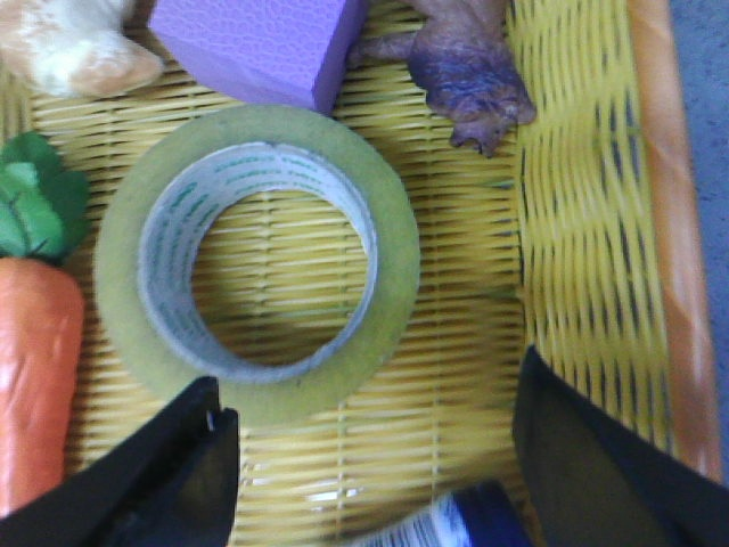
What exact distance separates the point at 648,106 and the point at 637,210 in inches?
1.31

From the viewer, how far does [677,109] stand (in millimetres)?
179

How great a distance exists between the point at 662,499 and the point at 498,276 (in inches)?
6.85

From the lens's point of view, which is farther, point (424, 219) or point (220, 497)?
point (424, 219)

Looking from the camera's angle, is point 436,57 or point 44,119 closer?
point 436,57

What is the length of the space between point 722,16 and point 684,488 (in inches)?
10.58

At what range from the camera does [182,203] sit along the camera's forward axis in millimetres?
208

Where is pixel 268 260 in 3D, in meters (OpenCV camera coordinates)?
(-0.041, 0.000, 0.245)

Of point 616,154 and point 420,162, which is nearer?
point 616,154

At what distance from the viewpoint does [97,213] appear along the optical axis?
24.8 centimetres

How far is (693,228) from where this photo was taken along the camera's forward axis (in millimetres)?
174

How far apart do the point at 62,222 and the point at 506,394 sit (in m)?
0.190

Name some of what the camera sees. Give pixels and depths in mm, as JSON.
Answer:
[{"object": "tape", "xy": [256, 264], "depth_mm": 246}, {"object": "purple block", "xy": [256, 46], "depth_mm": 193}]

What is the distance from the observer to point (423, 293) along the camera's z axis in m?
0.240

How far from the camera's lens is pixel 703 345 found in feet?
0.558

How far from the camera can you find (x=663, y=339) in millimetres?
176

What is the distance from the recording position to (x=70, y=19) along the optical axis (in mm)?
217

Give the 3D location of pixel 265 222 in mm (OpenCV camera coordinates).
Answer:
(-42, -17, 248)
